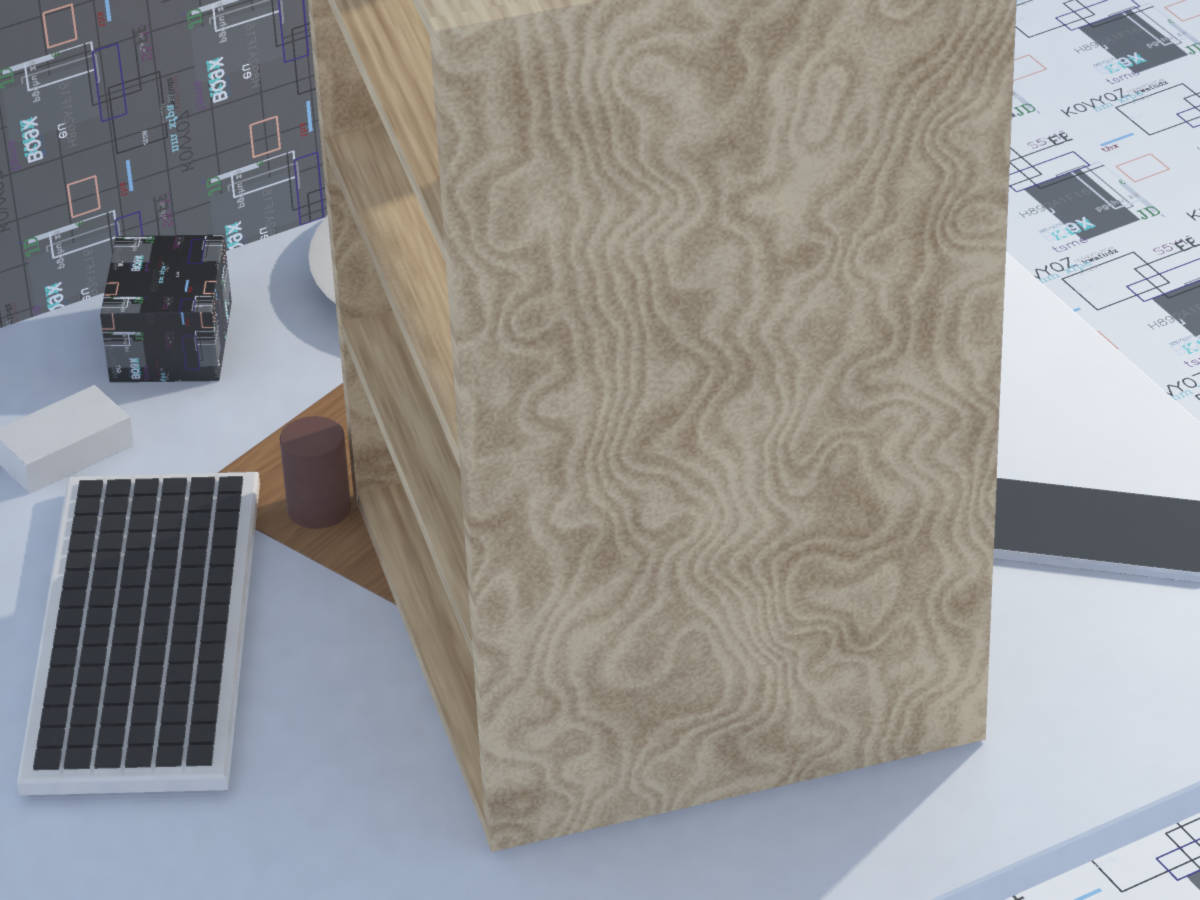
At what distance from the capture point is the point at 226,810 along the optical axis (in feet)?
7.83

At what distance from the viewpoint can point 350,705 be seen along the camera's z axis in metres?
2.46

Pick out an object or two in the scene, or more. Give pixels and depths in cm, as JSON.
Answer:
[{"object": "block", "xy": [64, 438], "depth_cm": 263.9}, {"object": "keyboard", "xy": [142, 636], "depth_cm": 248.7}]

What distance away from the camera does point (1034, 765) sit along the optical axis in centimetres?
239.4

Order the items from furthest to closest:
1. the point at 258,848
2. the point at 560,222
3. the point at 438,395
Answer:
1. the point at 258,848
2. the point at 438,395
3. the point at 560,222

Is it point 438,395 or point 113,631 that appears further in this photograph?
point 113,631

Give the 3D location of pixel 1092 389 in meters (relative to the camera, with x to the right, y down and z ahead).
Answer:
(0.343, -0.042, 2.688)

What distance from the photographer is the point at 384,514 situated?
258.2 centimetres

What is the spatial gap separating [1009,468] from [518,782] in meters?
0.48

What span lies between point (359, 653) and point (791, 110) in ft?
1.92

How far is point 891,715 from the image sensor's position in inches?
93.47

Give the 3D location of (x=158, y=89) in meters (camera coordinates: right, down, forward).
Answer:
(-0.337, -0.276, 2.951)

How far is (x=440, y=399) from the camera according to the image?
2209 mm

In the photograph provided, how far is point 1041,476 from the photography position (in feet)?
8.58

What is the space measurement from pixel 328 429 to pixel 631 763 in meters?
0.37

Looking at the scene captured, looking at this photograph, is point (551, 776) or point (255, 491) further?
point (255, 491)

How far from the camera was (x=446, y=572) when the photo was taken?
2311 mm

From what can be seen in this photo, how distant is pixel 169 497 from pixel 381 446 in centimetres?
14.8
